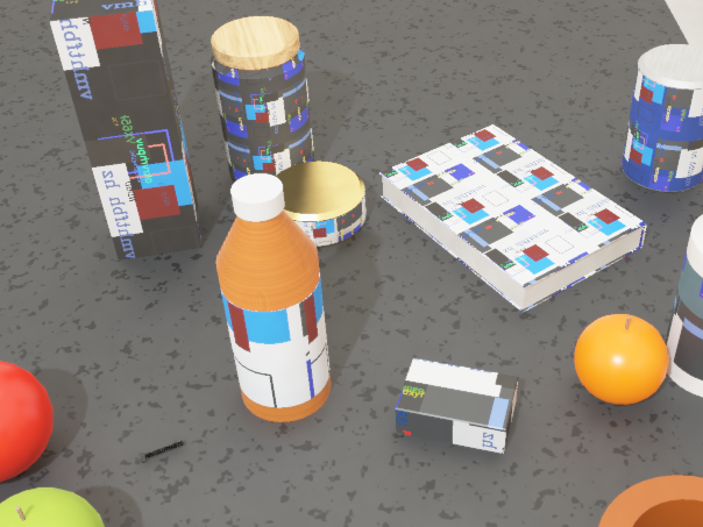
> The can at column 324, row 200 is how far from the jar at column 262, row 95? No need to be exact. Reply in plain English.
Just about 4 in.
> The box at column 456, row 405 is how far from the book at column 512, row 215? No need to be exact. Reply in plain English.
Just about 8 in.
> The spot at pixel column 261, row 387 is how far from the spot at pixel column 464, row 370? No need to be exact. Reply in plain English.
Just about 5 in.
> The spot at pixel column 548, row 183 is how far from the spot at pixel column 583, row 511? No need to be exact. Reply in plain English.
Just about 12 in.
